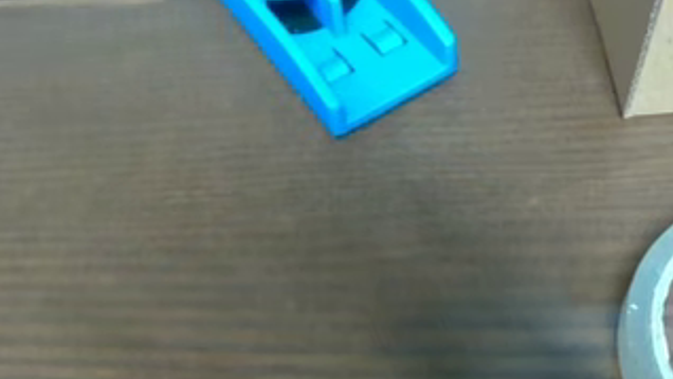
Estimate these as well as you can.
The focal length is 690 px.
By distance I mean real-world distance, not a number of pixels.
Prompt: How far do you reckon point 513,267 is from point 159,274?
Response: It's about 4in.

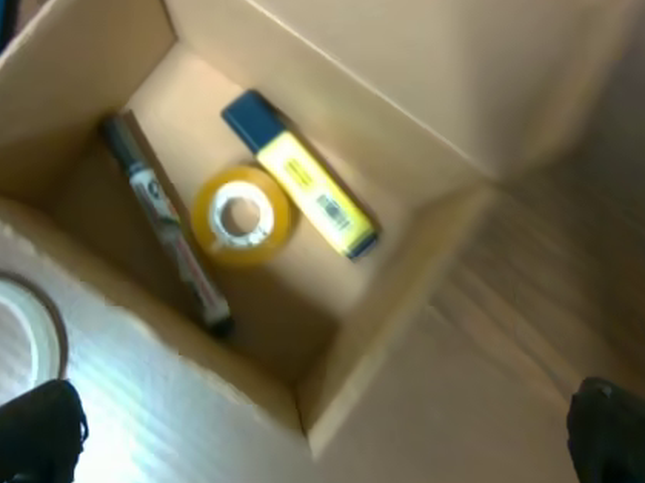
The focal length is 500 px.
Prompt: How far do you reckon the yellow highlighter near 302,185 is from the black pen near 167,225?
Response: It's about 3in.

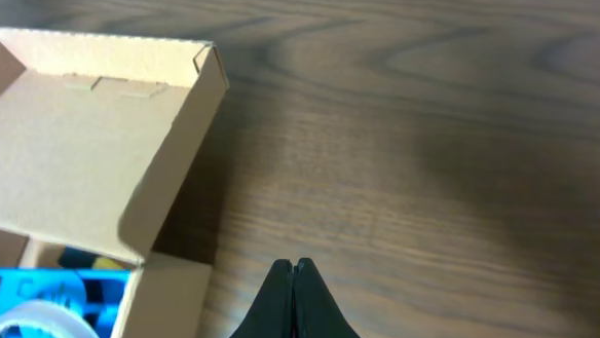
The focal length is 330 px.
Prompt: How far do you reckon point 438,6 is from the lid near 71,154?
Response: It's about 13in.

